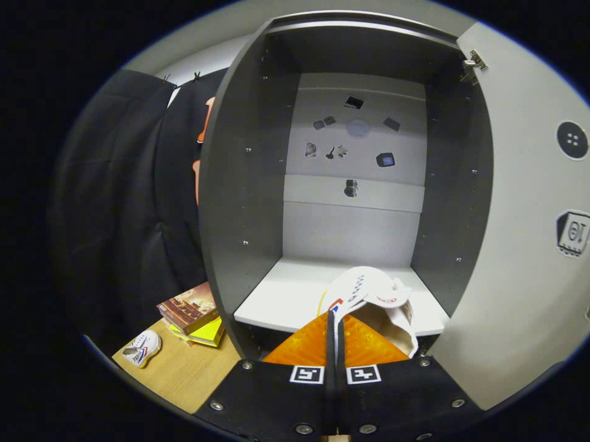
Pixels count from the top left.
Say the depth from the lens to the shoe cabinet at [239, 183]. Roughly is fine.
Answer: 11 in
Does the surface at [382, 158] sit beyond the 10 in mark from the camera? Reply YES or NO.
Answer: YES
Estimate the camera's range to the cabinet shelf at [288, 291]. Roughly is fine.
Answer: 14 in
